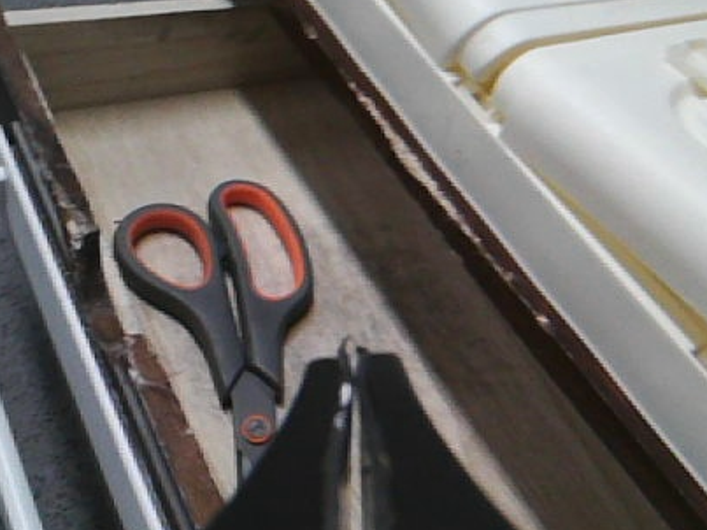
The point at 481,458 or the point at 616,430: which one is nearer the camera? the point at 616,430
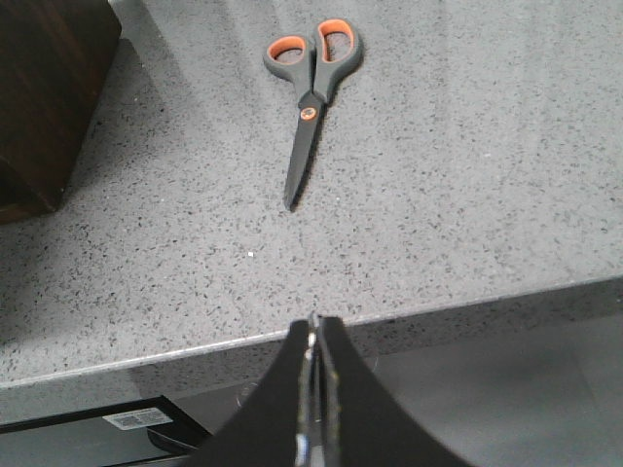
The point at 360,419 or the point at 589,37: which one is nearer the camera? the point at 360,419
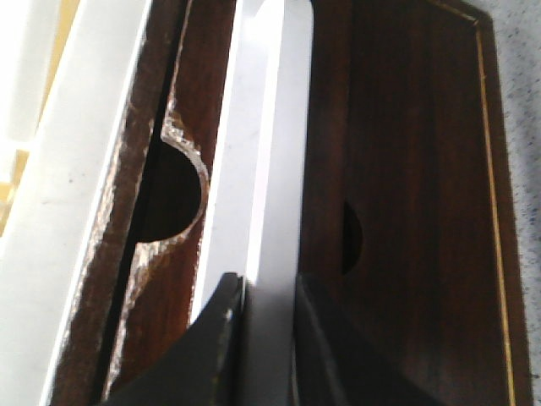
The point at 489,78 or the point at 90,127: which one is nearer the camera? the point at 90,127
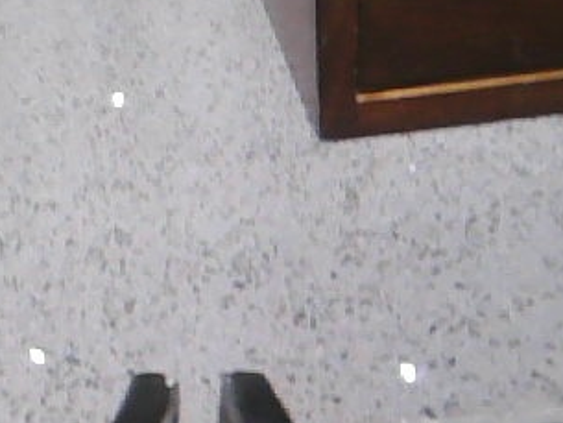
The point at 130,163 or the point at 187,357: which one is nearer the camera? the point at 187,357
